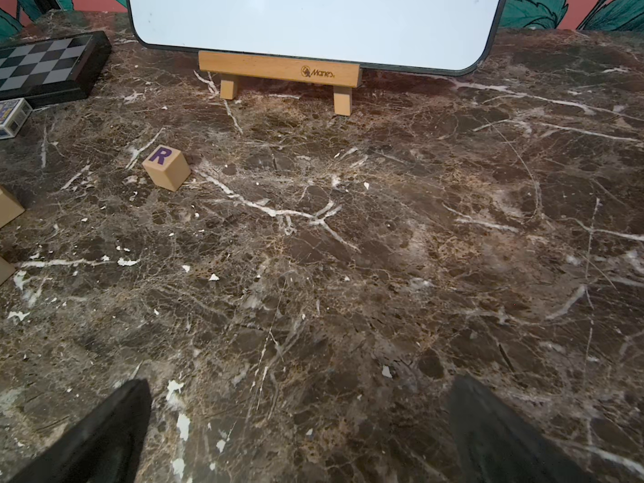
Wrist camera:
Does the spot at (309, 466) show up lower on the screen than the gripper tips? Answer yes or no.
Yes.

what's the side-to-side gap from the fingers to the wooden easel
3.8 centimeters to the right.

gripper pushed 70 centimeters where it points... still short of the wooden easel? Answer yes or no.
No.

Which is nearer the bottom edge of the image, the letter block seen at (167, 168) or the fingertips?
The fingertips.

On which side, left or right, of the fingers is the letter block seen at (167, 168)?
Left.

